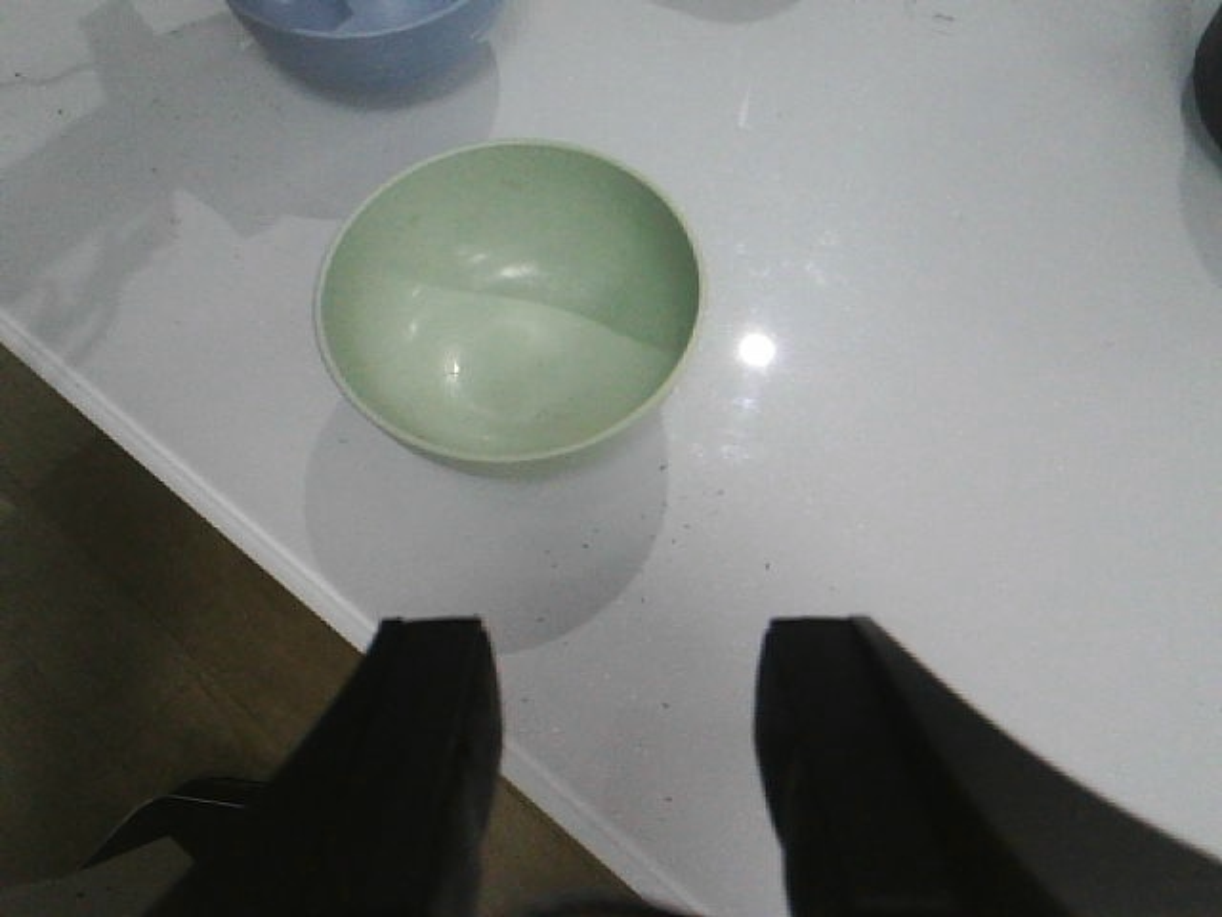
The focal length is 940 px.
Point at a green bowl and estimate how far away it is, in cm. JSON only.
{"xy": [506, 306], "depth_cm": 38.0}
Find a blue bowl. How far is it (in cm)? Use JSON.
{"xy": [350, 46], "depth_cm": 38.5}
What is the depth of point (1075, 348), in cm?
38.1
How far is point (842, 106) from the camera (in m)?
0.443
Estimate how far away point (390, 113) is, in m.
0.442
